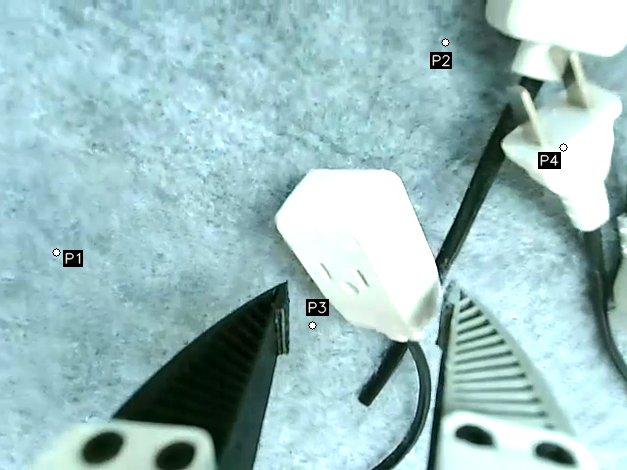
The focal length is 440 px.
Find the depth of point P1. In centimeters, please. I'd estimate 14.1 cm.
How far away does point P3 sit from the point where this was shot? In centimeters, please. About 15.6 cm from the camera.
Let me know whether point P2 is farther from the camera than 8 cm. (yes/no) yes
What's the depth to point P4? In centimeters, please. Approximately 10.0 cm.
